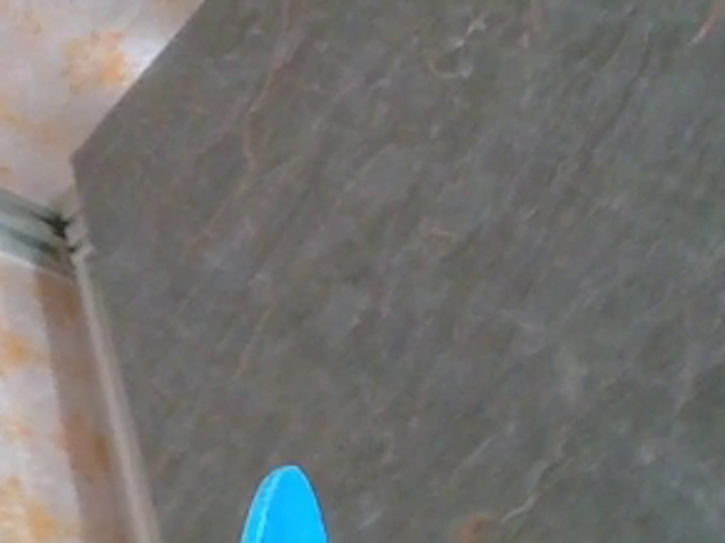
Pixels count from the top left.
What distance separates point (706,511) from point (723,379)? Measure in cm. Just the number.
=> 4.7
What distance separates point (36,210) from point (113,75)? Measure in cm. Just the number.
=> 13.1
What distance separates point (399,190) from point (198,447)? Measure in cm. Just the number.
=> 17.7
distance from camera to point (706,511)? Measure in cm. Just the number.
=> 35.1
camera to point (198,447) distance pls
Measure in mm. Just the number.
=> 529
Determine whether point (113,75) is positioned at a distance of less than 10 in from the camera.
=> no
